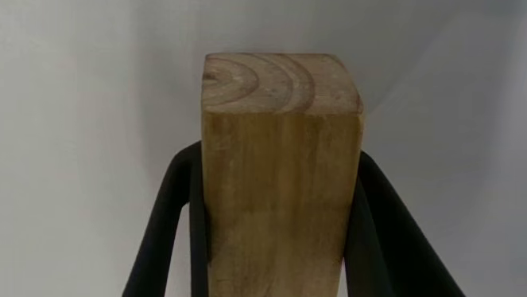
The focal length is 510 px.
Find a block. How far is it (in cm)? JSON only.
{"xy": [278, 199], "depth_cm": 10.4}
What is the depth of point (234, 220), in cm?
10.6
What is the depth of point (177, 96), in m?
0.128
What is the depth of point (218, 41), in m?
0.120
